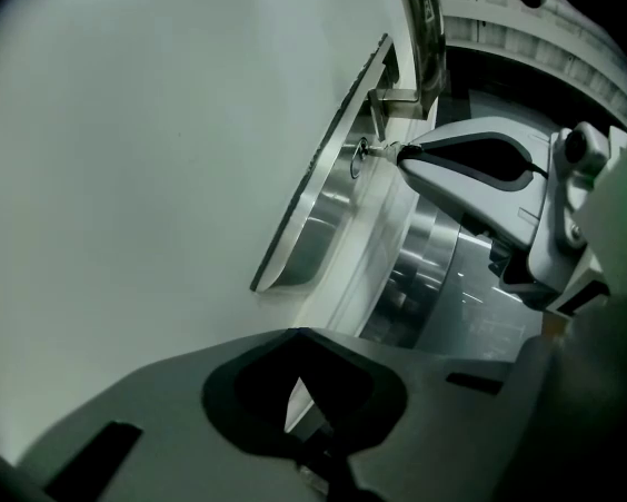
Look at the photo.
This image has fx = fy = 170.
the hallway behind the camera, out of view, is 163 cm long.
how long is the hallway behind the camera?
163 cm
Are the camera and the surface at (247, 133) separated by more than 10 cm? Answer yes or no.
no
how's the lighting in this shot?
dim, with a greenish tint
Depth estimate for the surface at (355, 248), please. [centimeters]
16.7
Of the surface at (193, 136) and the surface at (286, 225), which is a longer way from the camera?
surface at (286, 225)
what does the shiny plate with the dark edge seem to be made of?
it looks like it's made of polished metal.
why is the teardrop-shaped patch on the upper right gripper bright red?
it isn't red, that patch is black.
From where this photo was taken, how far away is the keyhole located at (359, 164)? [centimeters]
12.9
